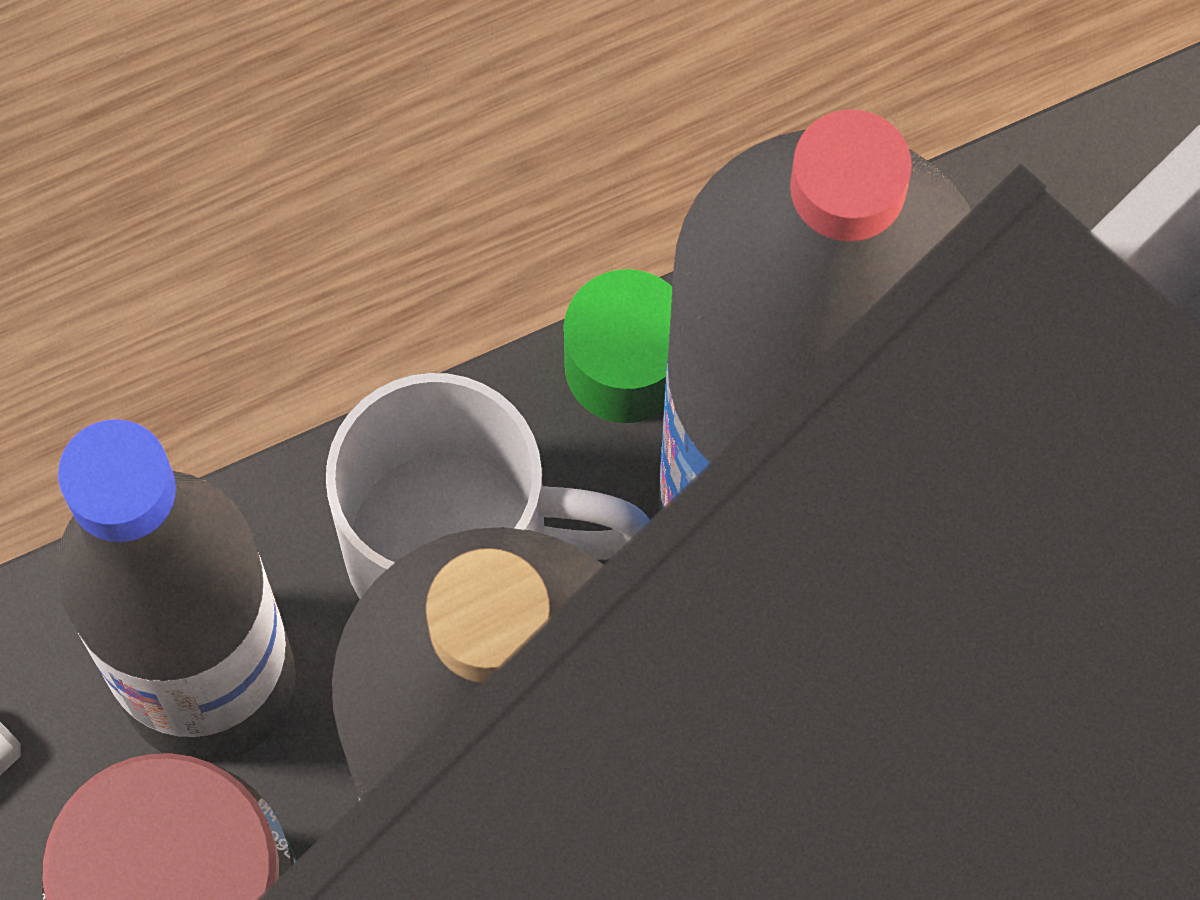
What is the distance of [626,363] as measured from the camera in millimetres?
1119

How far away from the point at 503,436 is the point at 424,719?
10.45 inches

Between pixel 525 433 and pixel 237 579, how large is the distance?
0.127 m

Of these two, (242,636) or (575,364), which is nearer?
(242,636)

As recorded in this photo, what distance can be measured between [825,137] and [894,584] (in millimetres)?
338

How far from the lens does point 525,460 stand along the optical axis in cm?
108.9

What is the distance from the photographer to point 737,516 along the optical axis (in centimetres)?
52.8

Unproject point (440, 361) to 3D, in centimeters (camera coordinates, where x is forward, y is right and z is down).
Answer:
(214.9, -10.4, -5.8)

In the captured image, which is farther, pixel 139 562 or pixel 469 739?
pixel 139 562

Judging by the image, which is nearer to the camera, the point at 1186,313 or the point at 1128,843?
the point at 1128,843

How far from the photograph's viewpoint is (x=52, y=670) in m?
1.123

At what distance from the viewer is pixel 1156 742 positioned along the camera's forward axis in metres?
0.516

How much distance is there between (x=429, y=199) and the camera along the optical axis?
218.4cm

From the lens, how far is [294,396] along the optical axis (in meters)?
2.142

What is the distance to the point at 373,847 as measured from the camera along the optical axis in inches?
20.12

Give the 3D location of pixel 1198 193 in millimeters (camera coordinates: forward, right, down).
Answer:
(585, 106, -45)

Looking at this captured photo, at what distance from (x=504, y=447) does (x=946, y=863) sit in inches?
23.95
